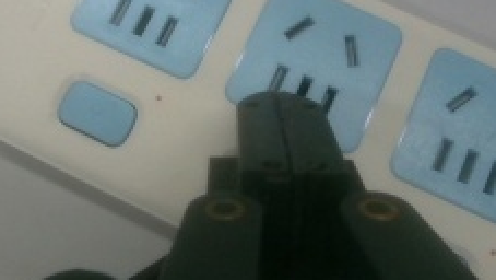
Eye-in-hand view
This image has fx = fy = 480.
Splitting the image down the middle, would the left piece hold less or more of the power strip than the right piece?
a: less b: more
b
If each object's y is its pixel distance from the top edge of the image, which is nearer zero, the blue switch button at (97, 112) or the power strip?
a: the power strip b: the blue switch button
a
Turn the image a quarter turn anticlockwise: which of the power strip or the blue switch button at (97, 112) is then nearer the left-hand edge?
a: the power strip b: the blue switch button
a
